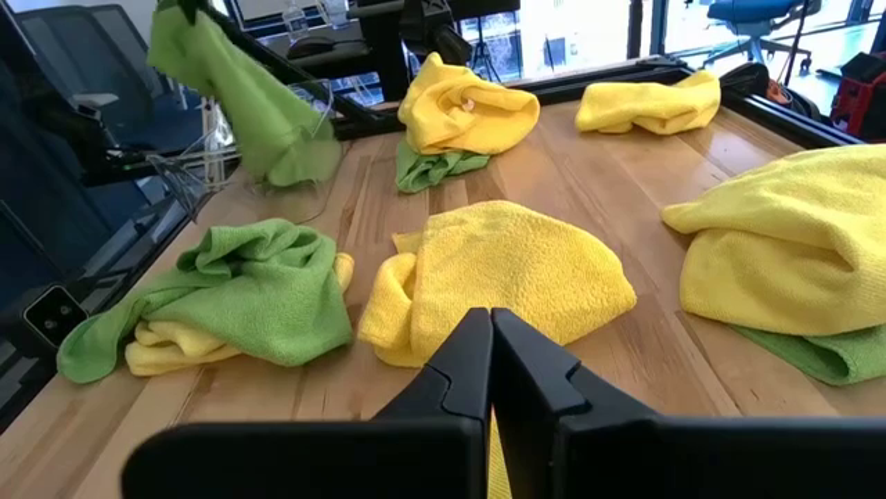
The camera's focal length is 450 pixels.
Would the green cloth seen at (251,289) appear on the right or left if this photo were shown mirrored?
Right
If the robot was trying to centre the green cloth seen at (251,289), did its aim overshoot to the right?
Yes
